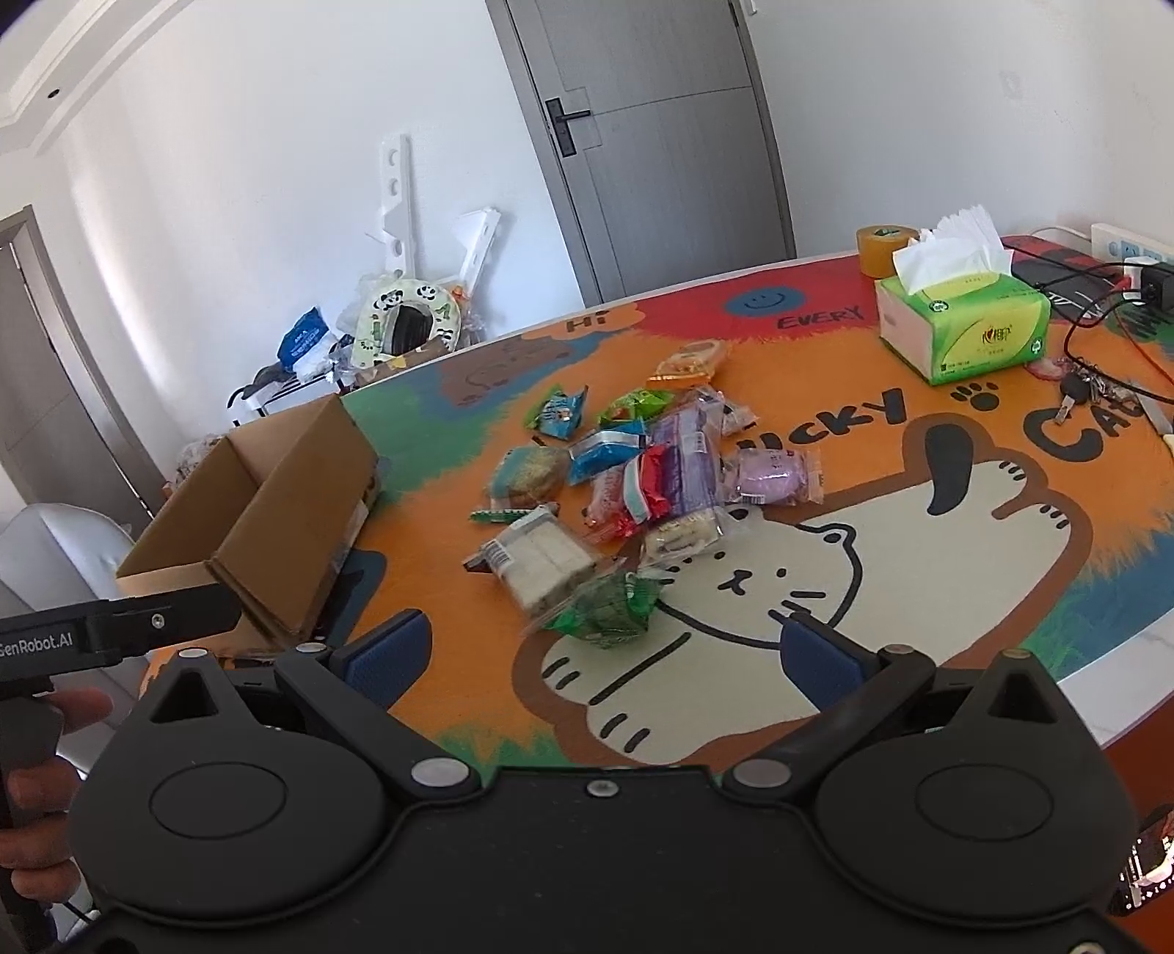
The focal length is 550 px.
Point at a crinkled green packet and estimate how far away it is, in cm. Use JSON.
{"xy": [610, 606], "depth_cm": 25.5}
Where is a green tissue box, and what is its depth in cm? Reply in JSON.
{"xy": [962, 323], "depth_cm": 32.8}
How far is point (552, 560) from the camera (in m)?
0.30
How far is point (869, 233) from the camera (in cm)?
55.3
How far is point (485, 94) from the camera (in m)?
1.55
